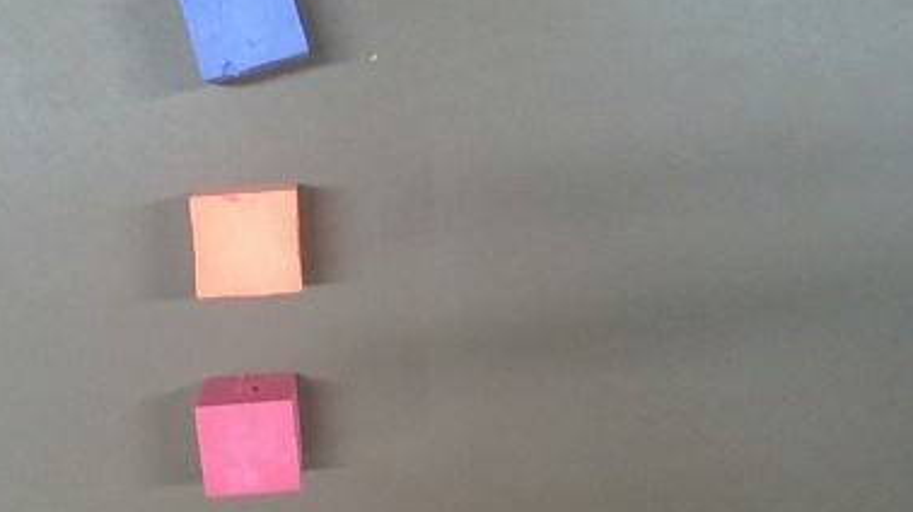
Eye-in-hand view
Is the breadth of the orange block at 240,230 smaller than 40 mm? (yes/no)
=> No.
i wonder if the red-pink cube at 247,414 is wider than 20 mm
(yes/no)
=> Yes.
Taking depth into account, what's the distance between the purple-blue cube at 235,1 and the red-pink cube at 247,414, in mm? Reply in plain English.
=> The Euclidean distance from the purple-blue cube at 235,1 to the red-pink cube at 247,414 measures 238 mm.
